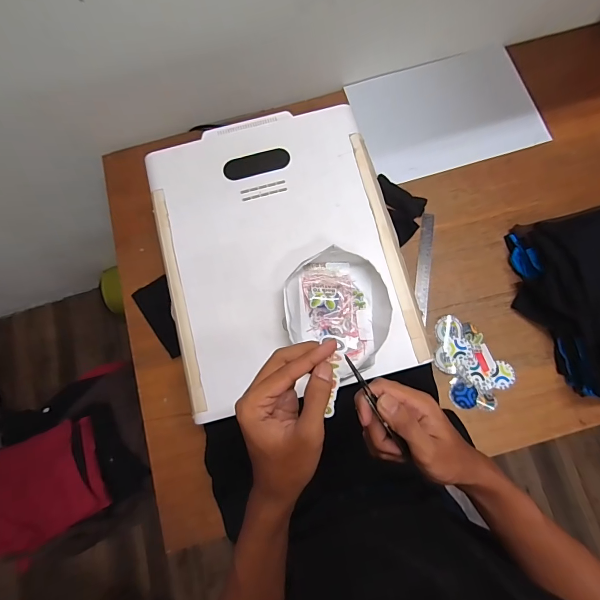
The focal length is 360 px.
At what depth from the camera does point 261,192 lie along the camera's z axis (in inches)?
25.96

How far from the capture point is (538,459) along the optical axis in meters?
1.360

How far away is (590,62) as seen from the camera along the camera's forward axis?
87.4 centimetres

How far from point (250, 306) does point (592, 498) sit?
1609 millimetres

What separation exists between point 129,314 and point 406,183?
700mm

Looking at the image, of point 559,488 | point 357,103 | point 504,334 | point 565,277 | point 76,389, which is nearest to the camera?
point 565,277

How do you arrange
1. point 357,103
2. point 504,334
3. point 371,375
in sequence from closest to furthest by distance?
point 371,375
point 504,334
point 357,103

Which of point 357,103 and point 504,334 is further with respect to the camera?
point 357,103

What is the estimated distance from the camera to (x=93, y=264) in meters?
1.736

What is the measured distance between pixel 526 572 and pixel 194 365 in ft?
1.629

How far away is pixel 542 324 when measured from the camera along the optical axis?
720 mm

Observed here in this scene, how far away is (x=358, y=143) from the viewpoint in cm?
66.6

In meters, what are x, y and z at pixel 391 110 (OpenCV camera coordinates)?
(0.236, -0.483, 0.925)

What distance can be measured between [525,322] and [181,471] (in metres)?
0.766

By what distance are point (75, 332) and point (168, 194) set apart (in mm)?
1297

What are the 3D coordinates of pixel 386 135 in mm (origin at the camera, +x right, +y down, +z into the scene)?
(226, -428, 942)

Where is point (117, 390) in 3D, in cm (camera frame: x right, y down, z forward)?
(-48.8, 24.4, 96.9)

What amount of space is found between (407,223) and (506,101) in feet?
1.352

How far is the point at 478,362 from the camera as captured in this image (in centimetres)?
71.0

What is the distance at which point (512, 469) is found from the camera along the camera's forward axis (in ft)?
4.387

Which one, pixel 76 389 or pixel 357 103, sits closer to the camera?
pixel 357 103

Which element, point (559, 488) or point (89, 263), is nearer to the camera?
point (559, 488)

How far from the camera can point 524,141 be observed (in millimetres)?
844
